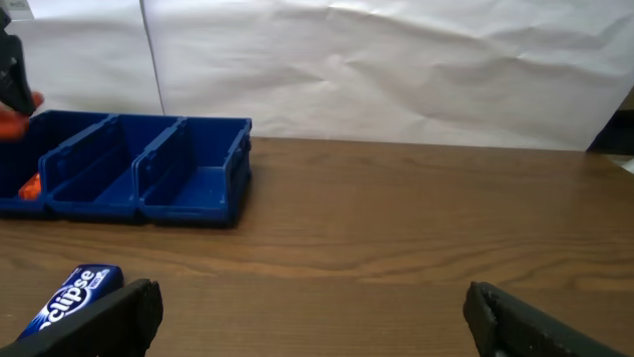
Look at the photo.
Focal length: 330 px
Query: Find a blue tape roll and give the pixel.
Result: I can't spot any blue tape roll.
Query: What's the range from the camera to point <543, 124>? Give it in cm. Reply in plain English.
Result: Around 59.6 cm.
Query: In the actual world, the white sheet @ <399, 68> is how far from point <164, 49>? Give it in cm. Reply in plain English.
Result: I'd say 38.2 cm.
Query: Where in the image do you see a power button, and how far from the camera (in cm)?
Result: I don't see any power button in this image.
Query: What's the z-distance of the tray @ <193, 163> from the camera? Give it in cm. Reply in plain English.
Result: Close to 48.5 cm.
